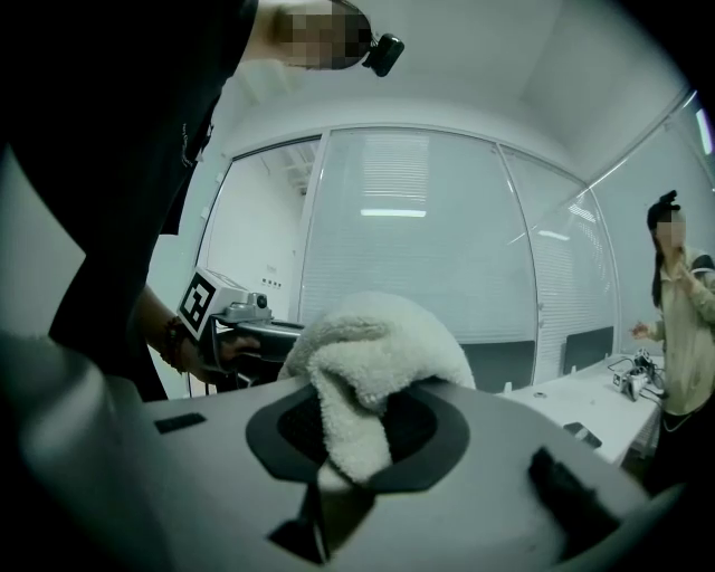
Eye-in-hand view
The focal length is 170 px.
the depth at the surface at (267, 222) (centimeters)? approximately 209.7cm
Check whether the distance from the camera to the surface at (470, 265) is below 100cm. yes
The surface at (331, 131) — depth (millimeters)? approximately 953mm
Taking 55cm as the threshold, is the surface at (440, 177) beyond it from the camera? yes
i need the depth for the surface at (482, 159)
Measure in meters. approximately 0.807m
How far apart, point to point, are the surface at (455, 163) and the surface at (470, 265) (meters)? approximately 0.655m
